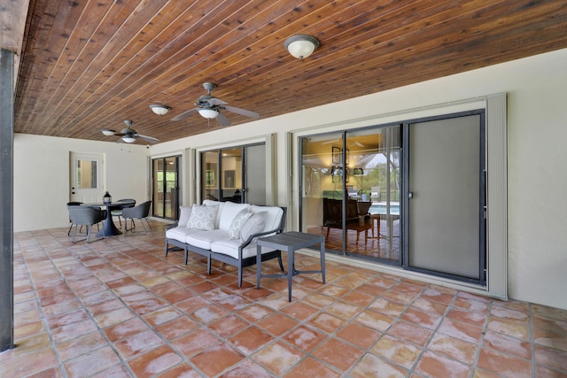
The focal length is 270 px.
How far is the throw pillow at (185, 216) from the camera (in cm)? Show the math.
Opposite edges: (186, 206), (183, 227)
Actual span ~ 36.3 cm
Span in the image = sqrt((186 - 183)**2 + (227 - 206)**2) = 21 px
Distance = focal length * actual span / span in the image = 270 * 36.3 / 21 = 466.7 cm
